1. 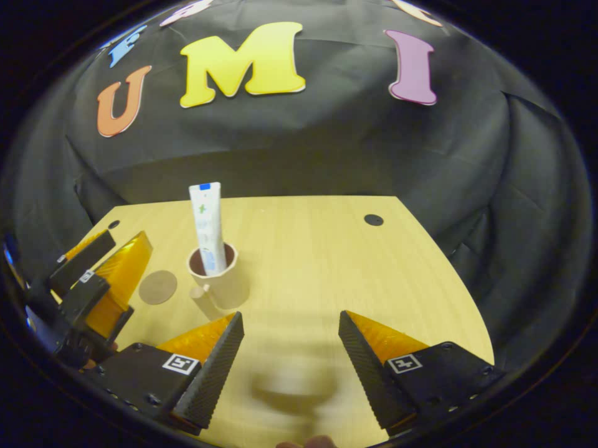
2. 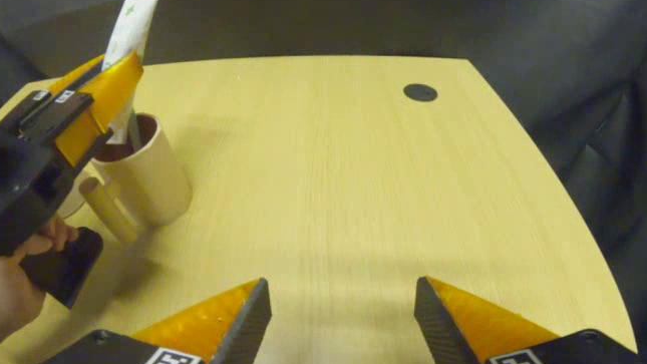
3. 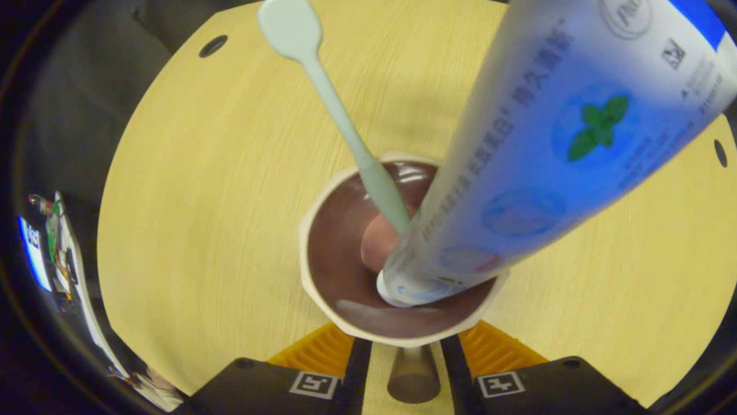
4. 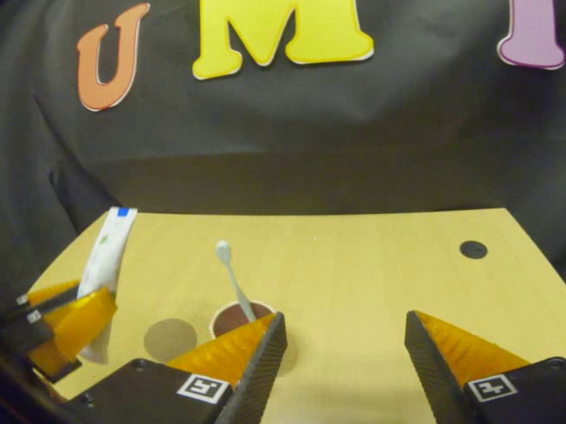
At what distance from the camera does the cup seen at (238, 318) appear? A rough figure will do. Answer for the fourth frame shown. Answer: about 30 cm
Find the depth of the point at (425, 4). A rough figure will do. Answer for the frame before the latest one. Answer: about 23 cm
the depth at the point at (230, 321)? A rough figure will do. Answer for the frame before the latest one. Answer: about 21 cm
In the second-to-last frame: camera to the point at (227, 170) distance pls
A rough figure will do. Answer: about 23 cm
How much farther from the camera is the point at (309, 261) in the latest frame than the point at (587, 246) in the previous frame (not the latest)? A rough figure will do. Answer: 32 cm
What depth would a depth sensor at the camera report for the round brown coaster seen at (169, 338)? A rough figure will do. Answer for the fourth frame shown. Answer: about 36 cm
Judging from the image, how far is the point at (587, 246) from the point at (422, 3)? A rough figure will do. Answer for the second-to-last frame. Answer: about 36 cm
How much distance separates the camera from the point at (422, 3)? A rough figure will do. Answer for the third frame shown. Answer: about 23 cm
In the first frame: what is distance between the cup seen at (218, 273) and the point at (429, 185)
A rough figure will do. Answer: about 65 cm
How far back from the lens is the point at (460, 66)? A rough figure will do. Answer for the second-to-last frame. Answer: about 21 cm
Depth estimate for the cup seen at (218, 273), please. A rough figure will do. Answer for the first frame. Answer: about 26 cm
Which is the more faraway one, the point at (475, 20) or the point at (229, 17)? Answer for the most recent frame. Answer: the point at (229, 17)
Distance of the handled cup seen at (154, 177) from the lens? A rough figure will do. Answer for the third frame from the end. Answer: about 27 cm
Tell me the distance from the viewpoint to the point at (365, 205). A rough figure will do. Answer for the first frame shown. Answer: about 56 cm
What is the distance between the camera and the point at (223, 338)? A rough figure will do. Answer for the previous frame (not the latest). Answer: about 21 cm
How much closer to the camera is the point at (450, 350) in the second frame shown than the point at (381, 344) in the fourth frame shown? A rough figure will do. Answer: 21 cm
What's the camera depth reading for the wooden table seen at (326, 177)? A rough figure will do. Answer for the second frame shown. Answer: about 35 cm
